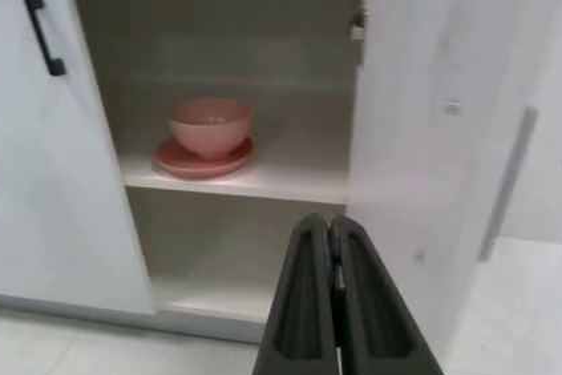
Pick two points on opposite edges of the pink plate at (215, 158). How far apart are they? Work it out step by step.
Real size ≈ 16.0 cm
Opposite edges: (156, 157), (250, 159)
Apparent size = √((250 - 156)² + (159 - 157)²) = 94 px
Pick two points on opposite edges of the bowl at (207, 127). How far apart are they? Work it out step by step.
Real size ≈ 12.4 cm
Opposite edges: (172, 127), (249, 127)
Apparent size = 249 - 172 = 77 px
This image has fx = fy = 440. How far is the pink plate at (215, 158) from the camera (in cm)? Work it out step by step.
Distance = focal length × real size / apparent size = 440 × 16.0 / 94 = 74.9 cm
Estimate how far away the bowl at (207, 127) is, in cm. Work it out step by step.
Distance = focal length × real size / apparent size = 440 × 12.4 / 77 = 70.9 cm
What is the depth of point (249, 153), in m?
0.725
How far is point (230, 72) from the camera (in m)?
1.080
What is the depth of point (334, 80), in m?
1.043
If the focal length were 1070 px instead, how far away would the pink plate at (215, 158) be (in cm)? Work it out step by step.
Distance = focal length × real size / apparent size = 1070 × 16.0 / 94 = 182.1 cm
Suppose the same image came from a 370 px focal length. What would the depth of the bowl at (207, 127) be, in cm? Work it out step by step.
Distance = focal length × real size / apparent size = 370 × 12.4 / 77 = 59.6 cm
